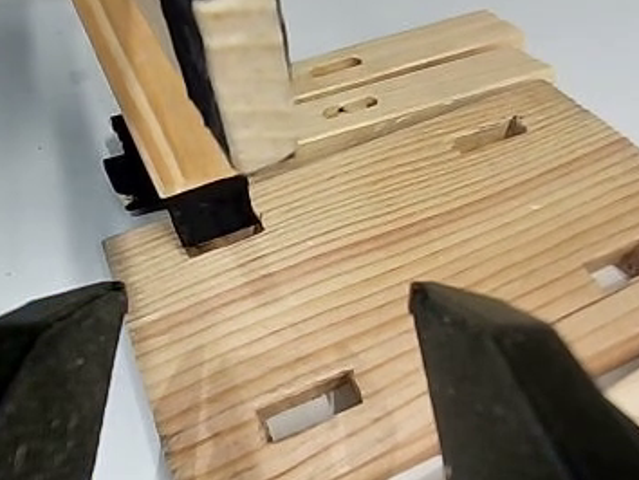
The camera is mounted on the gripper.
Looking at the spot at pixel (495,11) and the spot at pixel (423,289), the one further back is the spot at pixel (495,11).
The 3D distance between the spot at pixel (423,289) and the spot at pixel (181,136) comes to 12.1 centimetres.
In terms of distance to the camera, between the spot at pixel (248,152) and the spot at pixel (611,163) the larger belongs to the spot at pixel (611,163).
The distance separating the spot at pixel (284,244) and the spot at pixel (349,87) is roughly 11.4 centimetres.
Of the spot at pixel (349,87) and the spot at pixel (181,136), nearest the camera position is the spot at pixel (181,136).
Measured from the camera, the spot at pixel (284,244) is 22.9 centimetres away.
